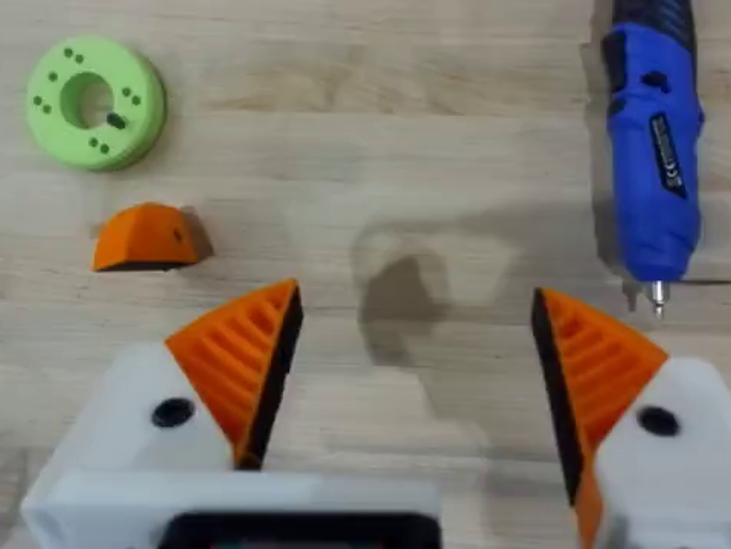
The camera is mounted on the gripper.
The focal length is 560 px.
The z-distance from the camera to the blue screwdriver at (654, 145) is 312 mm.
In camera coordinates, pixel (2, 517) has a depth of 418 mm.
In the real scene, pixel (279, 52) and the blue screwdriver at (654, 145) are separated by 249 mm, point to point.
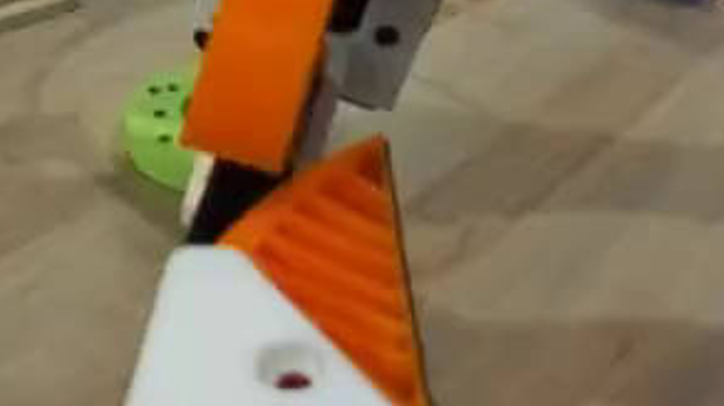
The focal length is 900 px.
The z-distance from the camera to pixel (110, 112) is 455 mm.
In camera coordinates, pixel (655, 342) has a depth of 383 mm.
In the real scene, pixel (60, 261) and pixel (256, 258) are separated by 272 mm, point to point.
